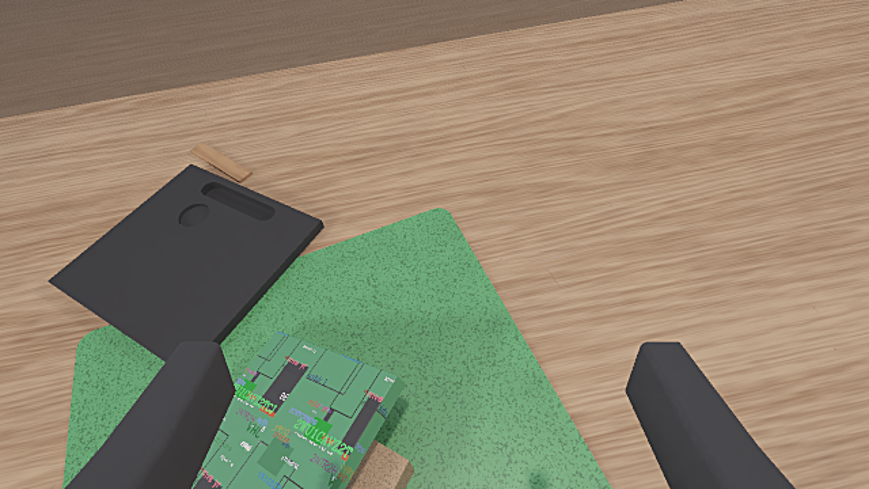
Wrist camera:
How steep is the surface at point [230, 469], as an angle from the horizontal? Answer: 22 deg
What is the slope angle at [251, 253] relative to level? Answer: 0 deg
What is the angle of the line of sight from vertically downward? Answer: 37 deg
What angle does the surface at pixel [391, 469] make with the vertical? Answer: 90 deg
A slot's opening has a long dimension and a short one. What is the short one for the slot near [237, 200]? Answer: 0.02 m
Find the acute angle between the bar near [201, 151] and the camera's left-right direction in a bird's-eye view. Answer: 37 deg
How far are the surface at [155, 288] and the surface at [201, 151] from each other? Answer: 0.18 m
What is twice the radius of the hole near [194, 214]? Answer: 0.03 m
